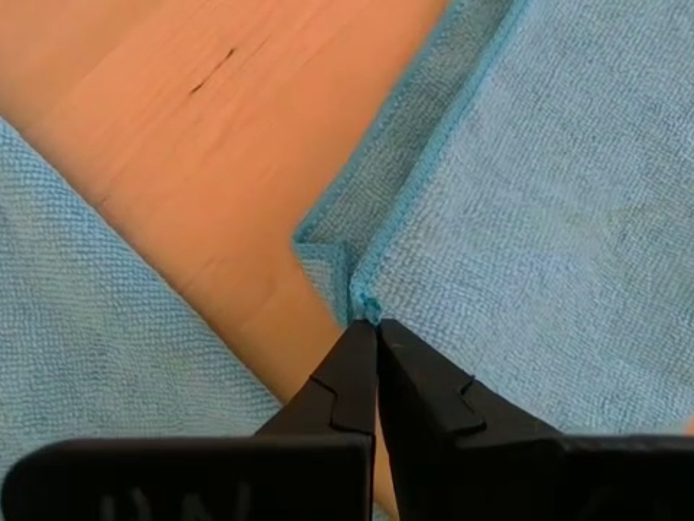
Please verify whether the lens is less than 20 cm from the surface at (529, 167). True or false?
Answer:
True
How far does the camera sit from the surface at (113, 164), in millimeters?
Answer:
Depth: 148 mm.
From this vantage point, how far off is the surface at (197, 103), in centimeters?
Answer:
Roughly 15.2 cm from the viewpoint.
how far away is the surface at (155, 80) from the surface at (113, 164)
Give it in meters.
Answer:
Estimated: 0.031 m.
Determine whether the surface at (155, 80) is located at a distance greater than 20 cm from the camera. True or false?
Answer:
False
